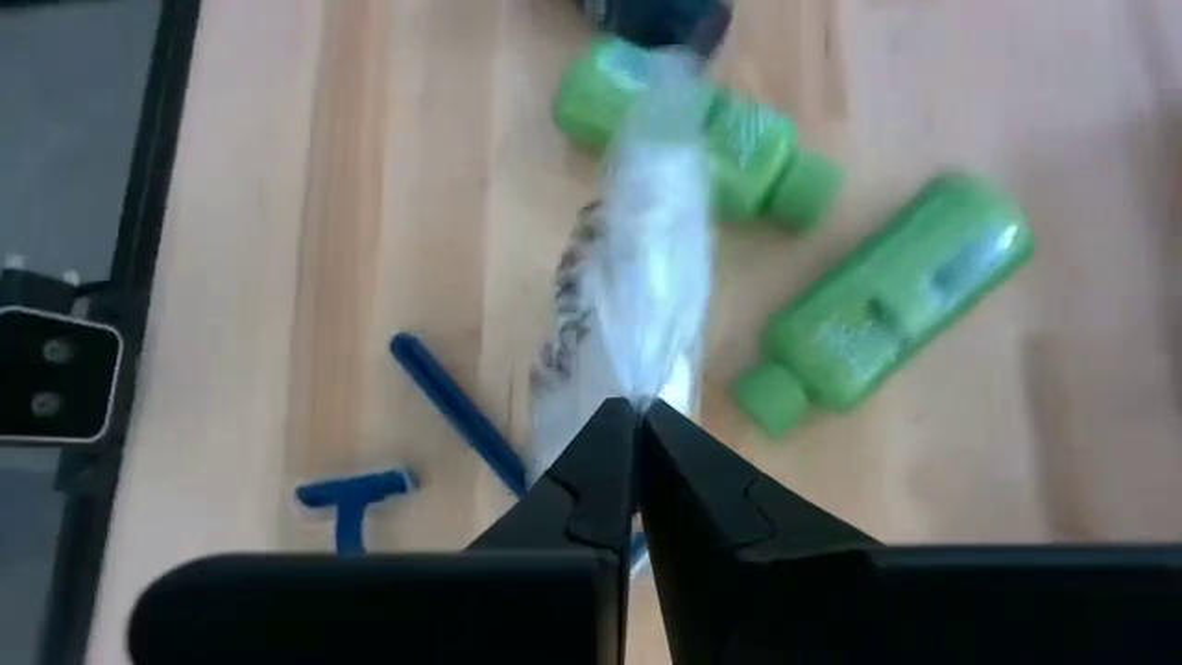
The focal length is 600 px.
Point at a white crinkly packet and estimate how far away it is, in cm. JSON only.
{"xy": [636, 259], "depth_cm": 12.2}
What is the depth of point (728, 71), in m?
0.226
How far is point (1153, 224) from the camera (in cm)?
19.2
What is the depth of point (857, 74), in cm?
21.8
